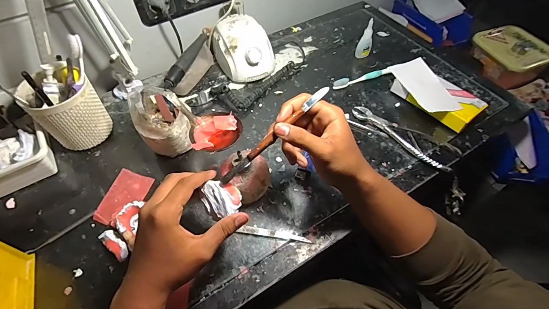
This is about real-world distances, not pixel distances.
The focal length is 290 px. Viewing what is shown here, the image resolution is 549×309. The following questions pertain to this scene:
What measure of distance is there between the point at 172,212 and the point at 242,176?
0.130m

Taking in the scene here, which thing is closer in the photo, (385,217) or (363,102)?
(385,217)

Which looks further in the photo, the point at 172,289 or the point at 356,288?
the point at 356,288

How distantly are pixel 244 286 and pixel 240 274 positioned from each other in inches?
0.62

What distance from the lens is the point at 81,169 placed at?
48.9 cm

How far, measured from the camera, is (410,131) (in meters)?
0.519

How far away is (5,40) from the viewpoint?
1.503 ft

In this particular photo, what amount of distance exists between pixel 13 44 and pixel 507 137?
37.08 inches

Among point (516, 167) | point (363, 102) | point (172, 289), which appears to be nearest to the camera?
point (172, 289)

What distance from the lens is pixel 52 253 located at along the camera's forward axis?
39.9 centimetres

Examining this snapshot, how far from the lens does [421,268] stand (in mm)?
410

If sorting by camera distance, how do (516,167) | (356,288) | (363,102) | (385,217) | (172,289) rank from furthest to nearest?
(516,167) → (363,102) → (356,288) → (385,217) → (172,289)

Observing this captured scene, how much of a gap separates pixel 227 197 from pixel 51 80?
0.337 metres

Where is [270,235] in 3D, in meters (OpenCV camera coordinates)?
(-0.006, 0.116, 0.417)

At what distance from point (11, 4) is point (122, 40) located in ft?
0.493

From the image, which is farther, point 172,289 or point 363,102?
point 363,102

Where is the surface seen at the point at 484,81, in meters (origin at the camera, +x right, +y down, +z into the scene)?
(0.434, -0.150, 0.601)

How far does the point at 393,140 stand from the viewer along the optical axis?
51.8cm

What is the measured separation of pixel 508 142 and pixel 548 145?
0.082 metres

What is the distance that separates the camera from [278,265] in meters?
0.397

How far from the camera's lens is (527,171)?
0.646 metres

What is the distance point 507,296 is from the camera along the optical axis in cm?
33.9

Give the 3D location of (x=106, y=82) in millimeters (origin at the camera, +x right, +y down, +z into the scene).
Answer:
(-346, -148, 597)
